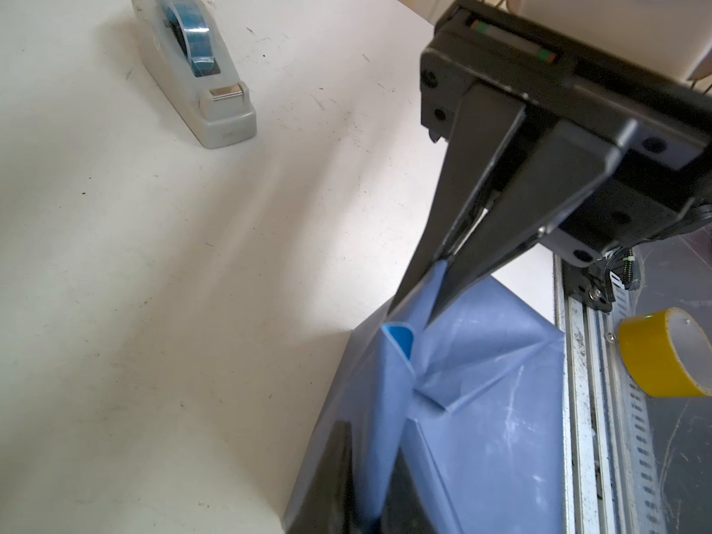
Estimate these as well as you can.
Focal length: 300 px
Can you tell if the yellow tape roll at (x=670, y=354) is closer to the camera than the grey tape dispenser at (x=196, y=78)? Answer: No.
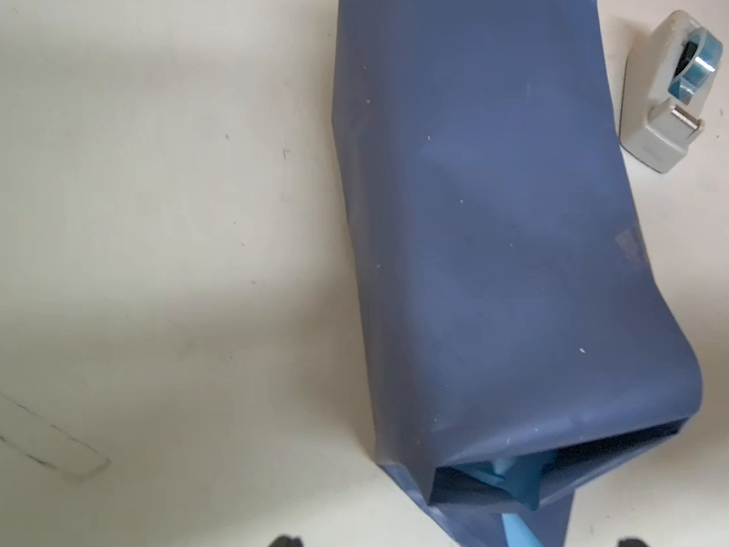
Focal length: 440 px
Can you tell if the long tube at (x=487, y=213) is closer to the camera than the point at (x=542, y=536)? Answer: Yes.
